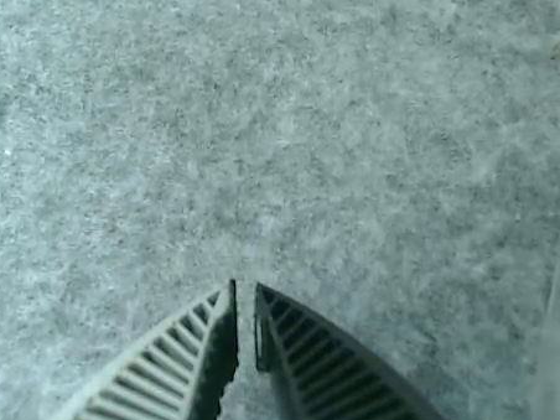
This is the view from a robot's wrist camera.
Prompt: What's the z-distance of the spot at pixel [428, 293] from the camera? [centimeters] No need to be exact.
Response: 16

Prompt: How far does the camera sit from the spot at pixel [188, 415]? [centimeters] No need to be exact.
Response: 9

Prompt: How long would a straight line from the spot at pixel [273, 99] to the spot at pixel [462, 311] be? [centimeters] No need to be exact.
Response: 9

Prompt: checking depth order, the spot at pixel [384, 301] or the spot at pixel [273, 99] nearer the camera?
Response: spot at pixel [384, 301]

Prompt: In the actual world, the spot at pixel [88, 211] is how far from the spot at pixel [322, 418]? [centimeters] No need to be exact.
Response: 11

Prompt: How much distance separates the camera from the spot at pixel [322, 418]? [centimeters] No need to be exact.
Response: 9

